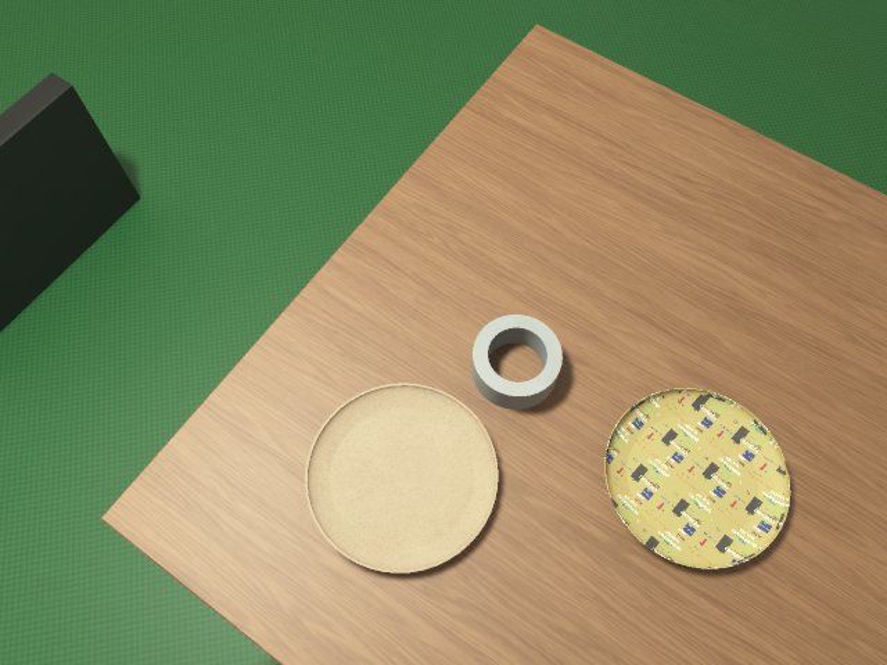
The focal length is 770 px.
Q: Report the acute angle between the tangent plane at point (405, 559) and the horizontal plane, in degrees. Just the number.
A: 22
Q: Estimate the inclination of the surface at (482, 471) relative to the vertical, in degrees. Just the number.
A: 69
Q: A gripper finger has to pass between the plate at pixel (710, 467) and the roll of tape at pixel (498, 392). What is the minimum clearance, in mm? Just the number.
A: 92
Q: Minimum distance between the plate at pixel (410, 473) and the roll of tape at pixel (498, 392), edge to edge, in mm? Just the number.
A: 31
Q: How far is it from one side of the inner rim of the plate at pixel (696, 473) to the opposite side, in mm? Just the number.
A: 223
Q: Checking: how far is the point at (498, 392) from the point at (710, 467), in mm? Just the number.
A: 282
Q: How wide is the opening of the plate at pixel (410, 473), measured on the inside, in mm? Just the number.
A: 231
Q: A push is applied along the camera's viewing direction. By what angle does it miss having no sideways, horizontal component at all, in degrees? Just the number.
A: 25
